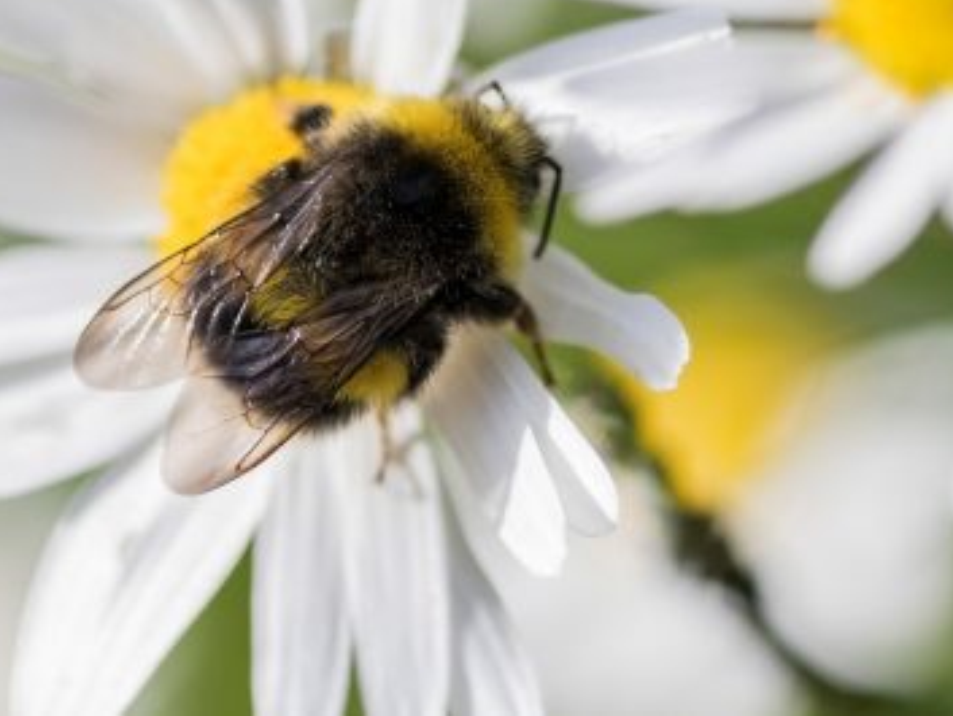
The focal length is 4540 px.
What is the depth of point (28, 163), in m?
0.17
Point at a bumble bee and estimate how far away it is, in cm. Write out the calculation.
Pixel: (330, 282)
Opposite edges: (93, 385), (541, 141)
Span in pixels = √((541 - 93)² + (385 - 141)²) = 510 px
Real span ≈ 1.9 cm
Depth = focal length × real span / span in pixels = 4540 × 1.9 / 510 = 16.9 cm
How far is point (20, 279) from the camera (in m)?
0.17
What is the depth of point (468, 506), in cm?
16.3
